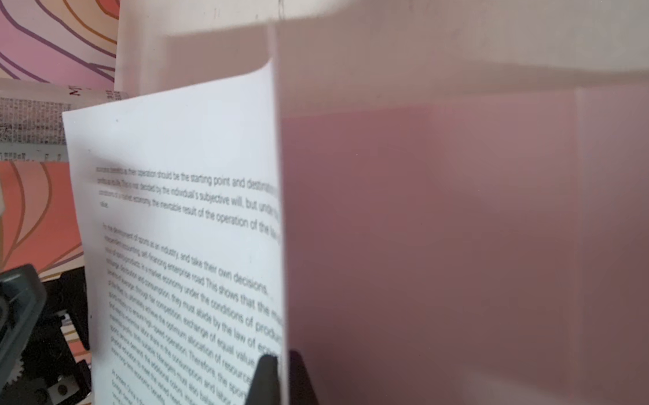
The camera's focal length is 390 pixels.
Check whether point (404, 385) lies at a greater depth than point (13, 93). Return a boolean. false
Check whether point (325, 404) lies at a greater depth than point (39, 55). Return a boolean. false
Check whether point (439, 19) lies at a greater depth than point (55, 145). Return a boolean. false
Can you tell how far point (460, 19) is from the camera? ~7.7 centimetres
For the log: distance between point (460, 19) and point (325, 404)? ~9.9 centimetres
How far do you reckon point (439, 19) is from point (13, 93)? ~29.3 centimetres
